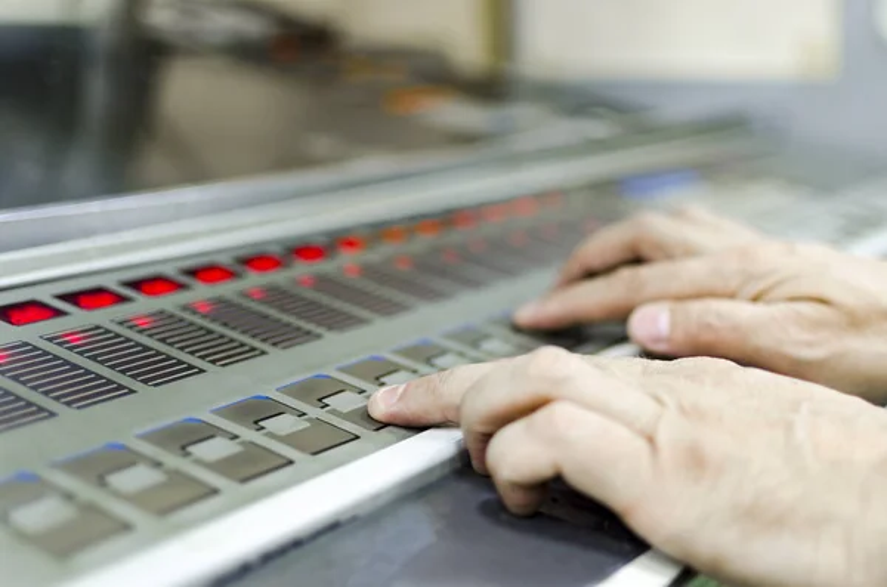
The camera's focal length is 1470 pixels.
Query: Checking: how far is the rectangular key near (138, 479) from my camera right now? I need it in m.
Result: ~0.411 meters
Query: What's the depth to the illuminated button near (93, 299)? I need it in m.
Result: ~0.516 meters
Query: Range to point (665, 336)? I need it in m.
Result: ~0.532 meters
